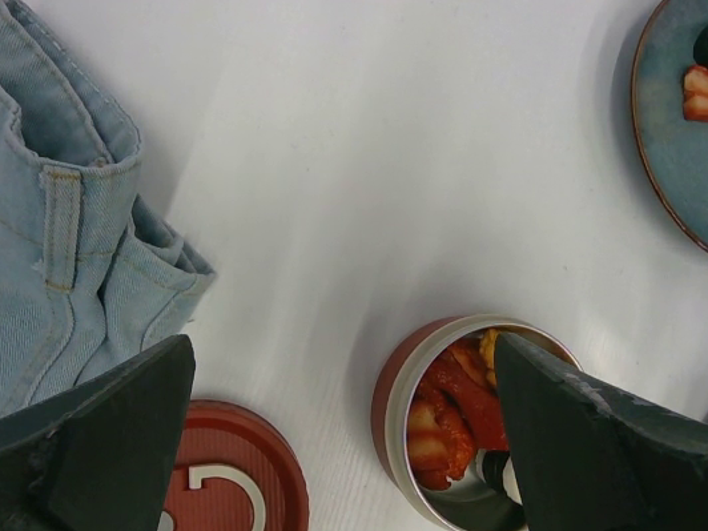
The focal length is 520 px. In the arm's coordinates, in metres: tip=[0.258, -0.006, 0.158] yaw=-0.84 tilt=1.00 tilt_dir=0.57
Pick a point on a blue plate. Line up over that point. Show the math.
Blue plate: pixel (706, 169)
Where the gripper would land: (282, 339)
Error right in the picture ≈ 0.294 m
Error up in the picture ≈ 0.115 m
Picture right, in the arm's axes = (cos(yaw), sin(yaw)) = (cos(-0.84), sin(-0.84)) = (0.667, -0.745)
Picture up, in the arm's axes = (-sin(yaw), cos(yaw)) = (0.745, 0.667)
Move = error right * picture right + error up * picture up = 0.294 * (0.667, -0.745) + 0.115 * (0.745, 0.667) = (0.282, -0.142) m
New position = tip + move = (0.258, -0.006) + (0.282, -0.142) = (0.540, -0.148) m
Length of the move = sqrt(0.282^2 + (-0.142)^2) = 0.316 m
Lined up already (within 0.02 m)? 0.316 >= 0.02, so no
